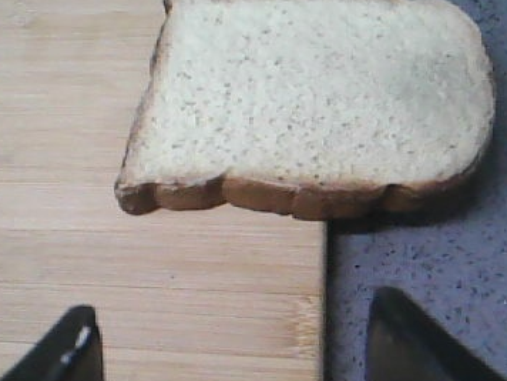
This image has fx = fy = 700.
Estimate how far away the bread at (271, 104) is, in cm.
26.7
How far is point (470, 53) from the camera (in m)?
0.276
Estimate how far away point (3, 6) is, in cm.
35.3
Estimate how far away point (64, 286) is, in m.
0.256
